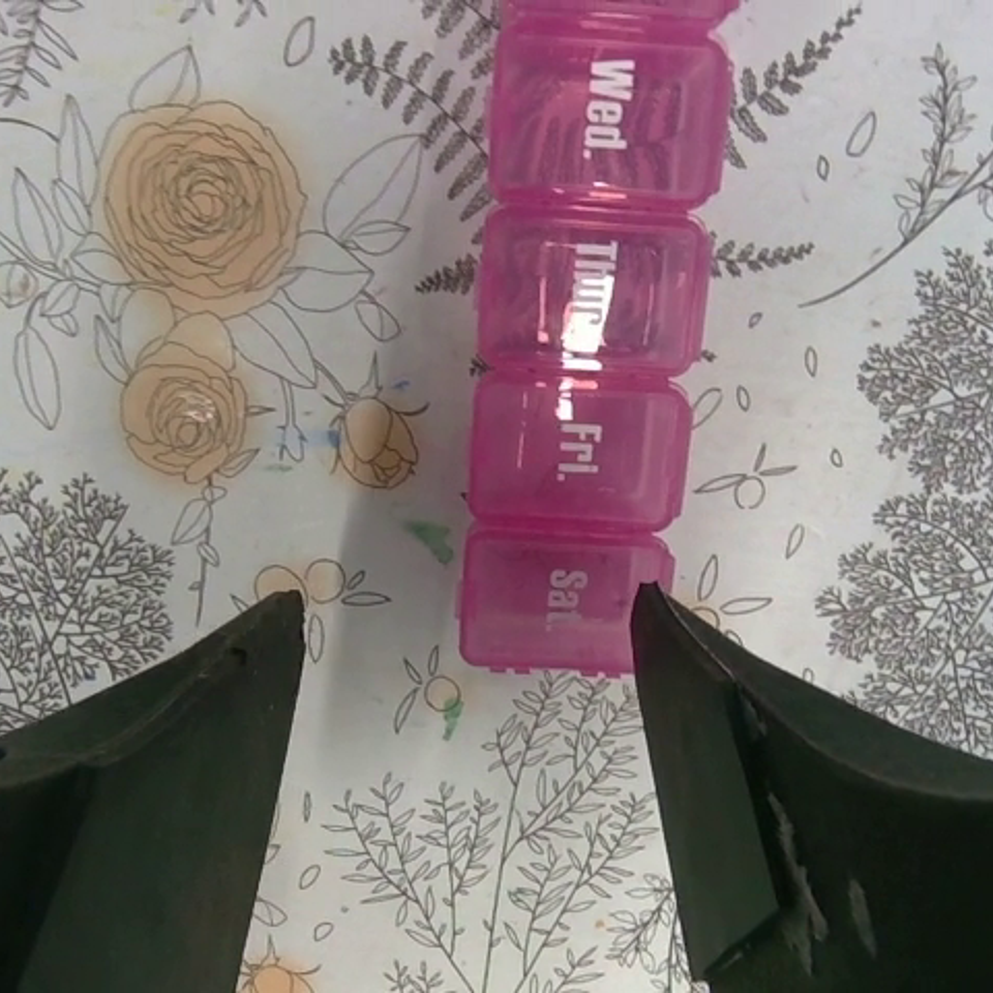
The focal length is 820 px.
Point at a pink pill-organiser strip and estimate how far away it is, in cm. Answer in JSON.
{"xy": [609, 104], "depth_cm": 13.3}
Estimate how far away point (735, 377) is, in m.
0.17
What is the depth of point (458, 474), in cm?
17.0
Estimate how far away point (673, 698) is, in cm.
11.9
